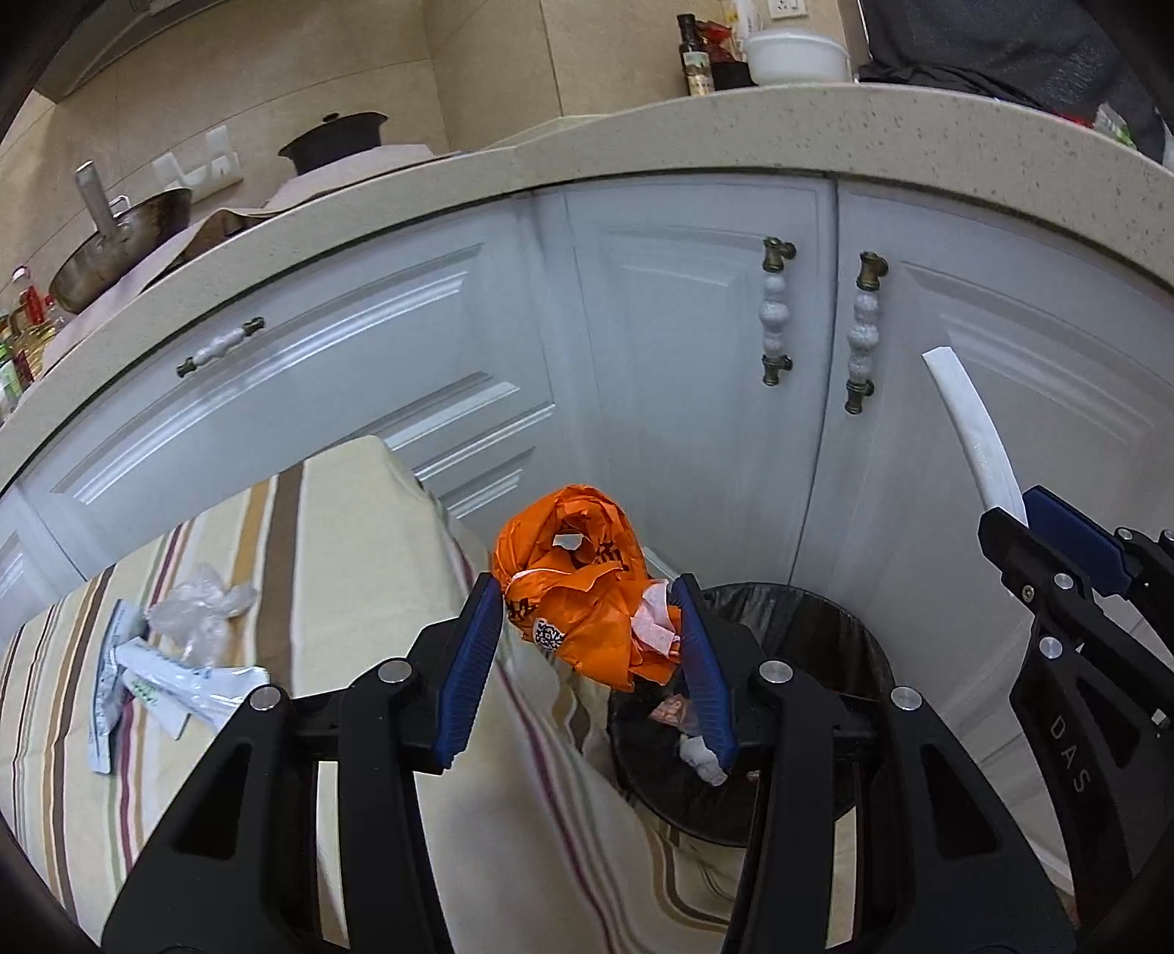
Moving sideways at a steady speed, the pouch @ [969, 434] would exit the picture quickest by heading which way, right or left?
right

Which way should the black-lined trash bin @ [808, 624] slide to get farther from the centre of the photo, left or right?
right

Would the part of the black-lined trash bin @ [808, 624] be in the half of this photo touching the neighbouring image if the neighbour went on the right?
yes

